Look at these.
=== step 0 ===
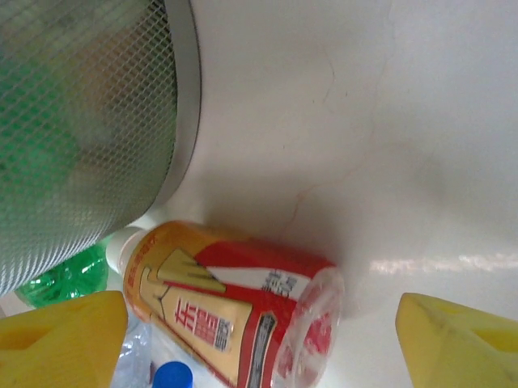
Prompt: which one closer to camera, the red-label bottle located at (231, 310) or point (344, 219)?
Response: The red-label bottle located at (231, 310)

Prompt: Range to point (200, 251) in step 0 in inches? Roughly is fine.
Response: About 6 inches

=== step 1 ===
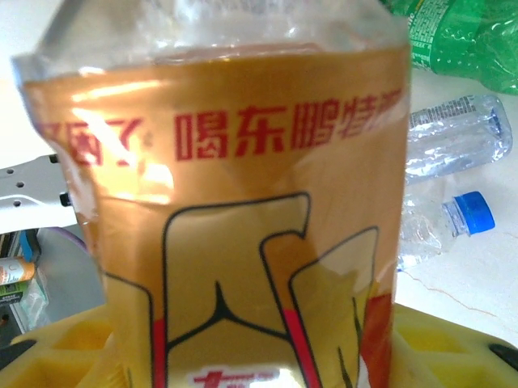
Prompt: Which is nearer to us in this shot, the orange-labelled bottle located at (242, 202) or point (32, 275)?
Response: The orange-labelled bottle located at (242, 202)

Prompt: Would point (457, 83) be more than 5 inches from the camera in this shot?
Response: Yes

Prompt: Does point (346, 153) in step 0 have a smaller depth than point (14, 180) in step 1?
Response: Yes

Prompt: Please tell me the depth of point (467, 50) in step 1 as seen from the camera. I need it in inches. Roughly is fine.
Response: About 8 inches

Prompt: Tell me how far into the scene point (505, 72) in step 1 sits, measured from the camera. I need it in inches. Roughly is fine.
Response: About 8 inches

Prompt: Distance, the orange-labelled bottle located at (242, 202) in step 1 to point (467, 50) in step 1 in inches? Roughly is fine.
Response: About 9 inches

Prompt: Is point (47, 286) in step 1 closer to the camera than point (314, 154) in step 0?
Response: No

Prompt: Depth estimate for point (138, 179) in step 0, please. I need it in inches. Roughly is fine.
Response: About 6 inches

